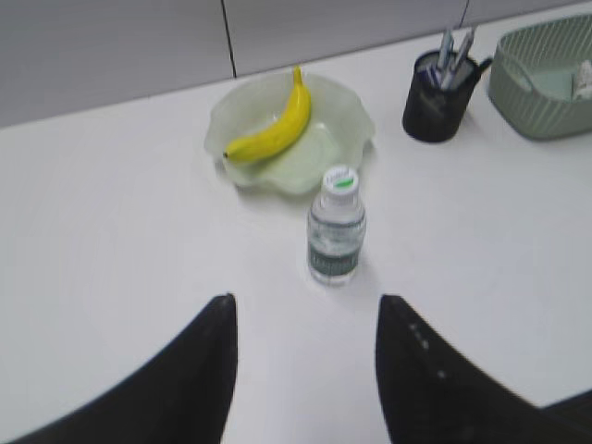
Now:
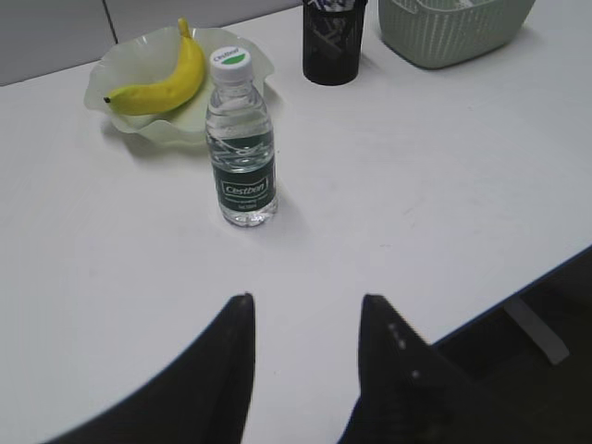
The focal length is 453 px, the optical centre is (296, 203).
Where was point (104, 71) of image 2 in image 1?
[224, 111]
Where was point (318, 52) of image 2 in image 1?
[421, 114]
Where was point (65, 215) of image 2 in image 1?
[181, 247]
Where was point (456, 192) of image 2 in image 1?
[529, 288]
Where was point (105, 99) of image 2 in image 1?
[224, 154]
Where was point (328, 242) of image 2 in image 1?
hidden
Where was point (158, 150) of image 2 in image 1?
[261, 192]
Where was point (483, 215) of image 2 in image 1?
[550, 318]
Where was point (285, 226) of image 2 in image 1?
[361, 293]
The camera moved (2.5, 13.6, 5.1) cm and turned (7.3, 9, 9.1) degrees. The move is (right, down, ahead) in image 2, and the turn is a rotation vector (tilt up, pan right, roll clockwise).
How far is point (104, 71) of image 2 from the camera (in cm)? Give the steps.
Same point in image 1: (224, 111)
Lens distortion: small
With the camera's turn undone = (224, 111) rotated by (-7.3, -9, -9.1) degrees = (141, 186)
Shift in y = 186 - 71 = 115 px
Pixels from centre = 186 - 203 = -17 px
Depth = (focal length × move down - pixels from centre × move ahead) / shift = (453 × 13.6 - (-17) × 5.1) / 115 = (6160.8 - (-86.7)) / 115 = 6247.5 / 115 = 54.3 cm
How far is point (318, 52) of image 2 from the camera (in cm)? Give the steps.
Same point in image 1: (421, 114)
Lens distortion: small
With the camera's turn undone = (421, 114) rotated by (-7.3, -9, -9.1) degrees = (335, 162)
Shift in y = 162 - 52 = 110 px
Pixels from centre = 162 - 203 = -41 px
Depth = (focal length × move down - pixels from centre × move ahead) / shift = (453 × 13.6 - (-41) × 5.1) / 110 = (6160.8 - (-209.1)) / 110 = 6369.9 / 110 = 57.9 cm
